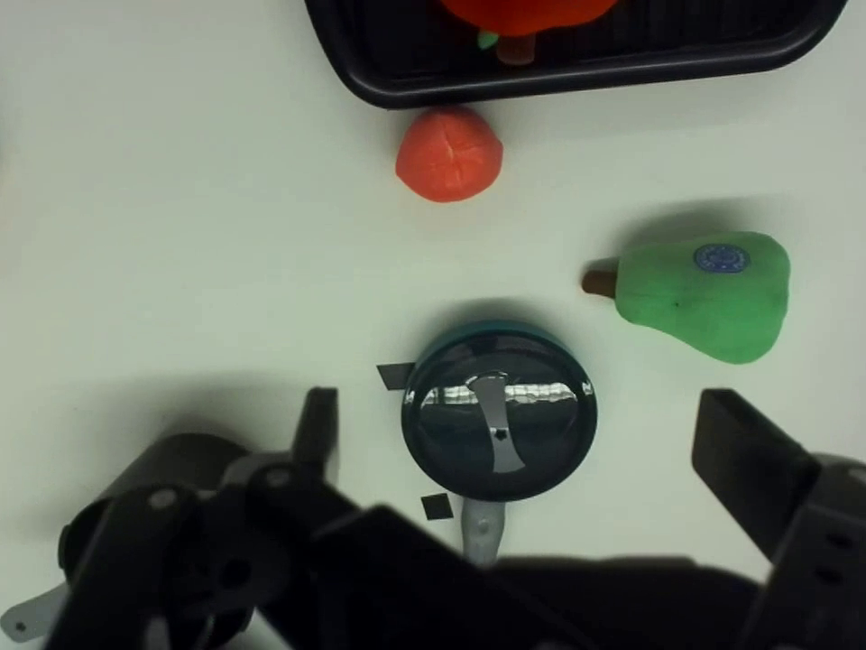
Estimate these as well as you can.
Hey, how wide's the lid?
The lid: about 114 millimeters.
